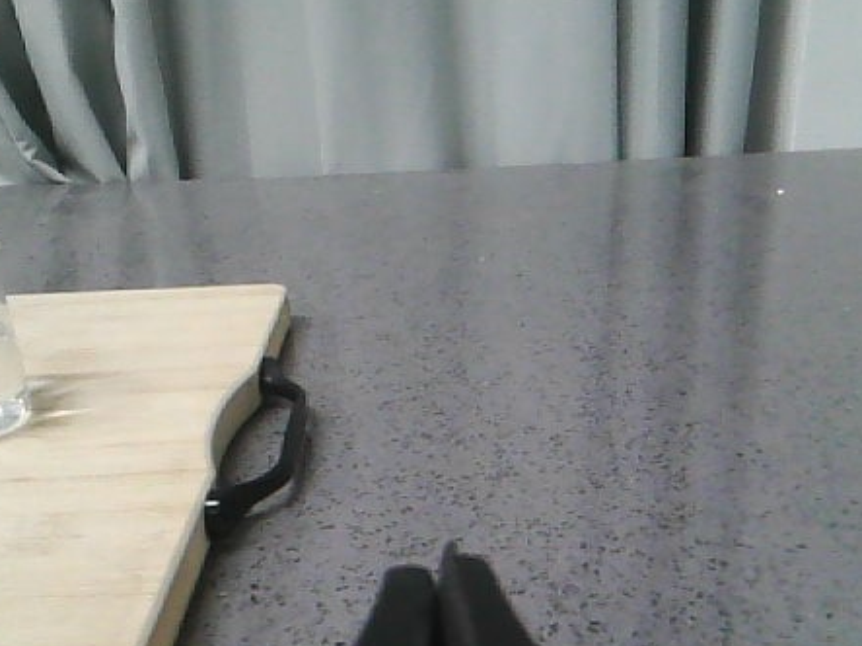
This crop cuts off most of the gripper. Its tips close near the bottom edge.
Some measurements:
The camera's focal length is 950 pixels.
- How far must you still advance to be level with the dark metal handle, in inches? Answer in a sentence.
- Depth-wise, along the approach, the dark metal handle lies in front of the fingers by 6.1 in.
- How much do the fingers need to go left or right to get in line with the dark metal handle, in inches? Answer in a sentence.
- Compared with the fingertips, the dark metal handle sits off to the side by 2.5 in left.
